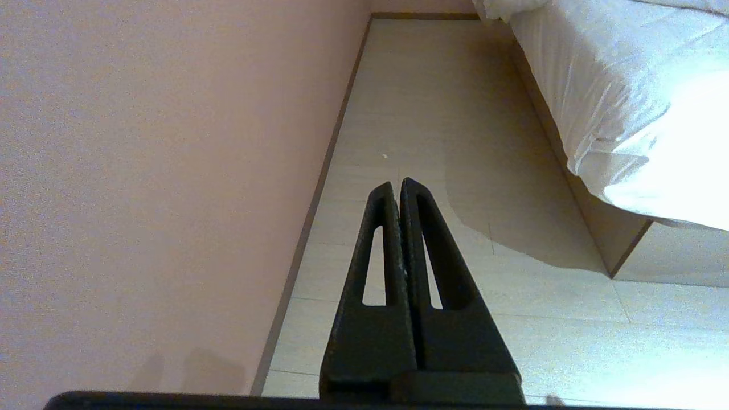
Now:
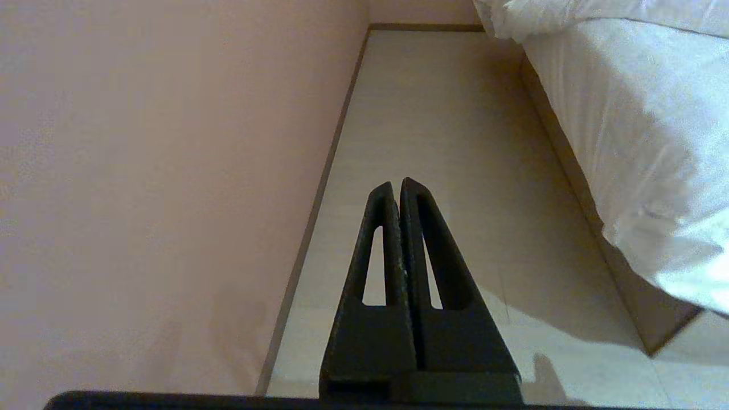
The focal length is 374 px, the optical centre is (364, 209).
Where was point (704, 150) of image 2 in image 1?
[635, 82]
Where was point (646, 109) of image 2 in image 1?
[598, 59]
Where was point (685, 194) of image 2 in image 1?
[621, 117]
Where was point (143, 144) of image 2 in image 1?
[214, 63]
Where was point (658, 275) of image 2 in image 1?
[606, 190]
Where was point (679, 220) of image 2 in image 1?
[617, 138]
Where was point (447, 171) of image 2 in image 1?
[442, 137]
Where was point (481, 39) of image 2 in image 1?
[478, 26]
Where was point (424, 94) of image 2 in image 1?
[422, 73]
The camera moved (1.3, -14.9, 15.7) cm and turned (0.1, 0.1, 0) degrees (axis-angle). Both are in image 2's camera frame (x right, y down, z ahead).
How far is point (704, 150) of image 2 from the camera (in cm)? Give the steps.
Same point in image 1: (635, 82)
Lens distortion: small
Corrected for the turn = (635, 82) rotated by (-0.1, -0.1, 0) degrees = (634, 83)
Shift in x = 634 − 704 = -70 px
Pixels from centre = 634 − 364 = 270 px
Depth = (focal length × move right − pixels from centre × move ahead) ÷ shift = (374 × 1.3 − 270 × 15.7) ÷ (-70) = (486.2 − 4239) ÷ (-70) = -3752.8 ÷ (-70) = 53.6 cm
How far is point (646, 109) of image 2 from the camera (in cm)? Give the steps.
Same point in image 1: (598, 59)
Lens distortion: small
Corrected for the turn = (598, 59) rotated by (-0.1, -0.1, 0) degrees = (597, 60)
Shift in x = 597 − 646 = -49 px
Pixels from centre = 597 − 364 = 233 px
Depth = (focal length × move right − pixels from centre × move ahead) ÷ shift = (374 × 1.3 − 233 × 15.7) ÷ (-49) = (486.2 − 3658.1) ÷ (-49) = -3171.9 ÷ (-49) = 64.7 cm
